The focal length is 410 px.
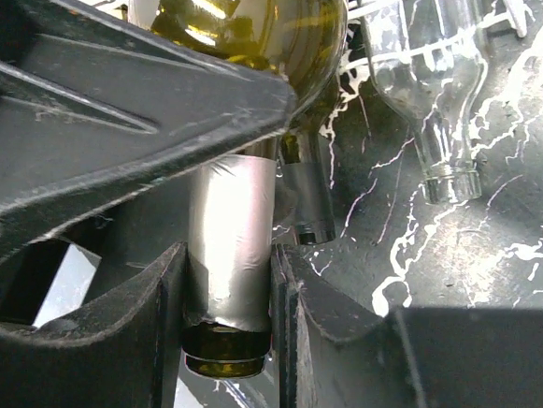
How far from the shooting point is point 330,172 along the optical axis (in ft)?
1.06

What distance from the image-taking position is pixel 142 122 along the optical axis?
0.10 metres

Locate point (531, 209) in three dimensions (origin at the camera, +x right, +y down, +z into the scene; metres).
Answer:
(0.156, 0.003, 0.250)

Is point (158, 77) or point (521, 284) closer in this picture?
point (158, 77)

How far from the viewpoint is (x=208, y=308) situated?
0.12 m

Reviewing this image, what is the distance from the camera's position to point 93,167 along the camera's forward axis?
96 mm

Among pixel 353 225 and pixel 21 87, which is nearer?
pixel 21 87

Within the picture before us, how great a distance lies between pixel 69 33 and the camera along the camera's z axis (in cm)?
10.8

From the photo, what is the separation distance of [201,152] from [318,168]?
0.19 metres

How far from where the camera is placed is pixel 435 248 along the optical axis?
284 mm

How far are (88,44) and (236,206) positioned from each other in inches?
2.42

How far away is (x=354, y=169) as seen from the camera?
0.31 metres

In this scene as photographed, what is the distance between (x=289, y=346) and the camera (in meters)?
0.10

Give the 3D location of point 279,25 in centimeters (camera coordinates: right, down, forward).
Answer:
(0.3, -5.7, 12.9)

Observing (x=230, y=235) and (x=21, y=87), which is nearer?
(x=21, y=87)

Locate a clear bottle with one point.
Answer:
(435, 87)

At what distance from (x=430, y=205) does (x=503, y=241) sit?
4.9 cm

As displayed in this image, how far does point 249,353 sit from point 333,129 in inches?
8.86
